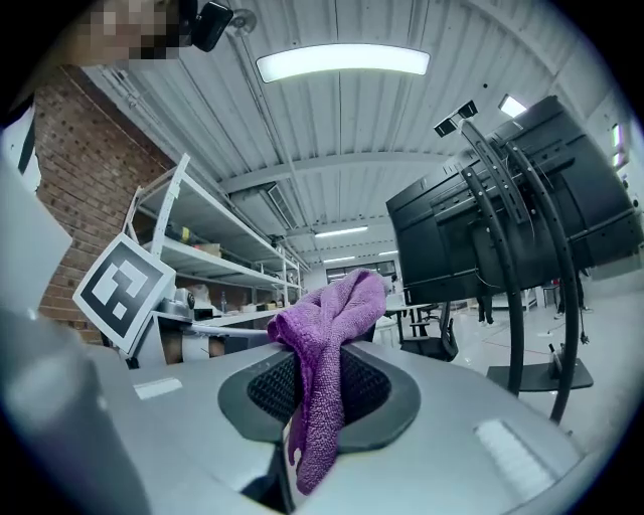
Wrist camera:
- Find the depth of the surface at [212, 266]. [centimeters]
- 96.8 cm.
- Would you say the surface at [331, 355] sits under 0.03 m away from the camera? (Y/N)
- N.
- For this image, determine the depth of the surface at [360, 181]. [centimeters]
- 234.5 cm.
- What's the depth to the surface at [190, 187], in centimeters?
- 72.1 cm.
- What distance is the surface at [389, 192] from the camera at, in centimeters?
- 265.2 cm.
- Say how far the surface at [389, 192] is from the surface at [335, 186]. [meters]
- 1.101 m.
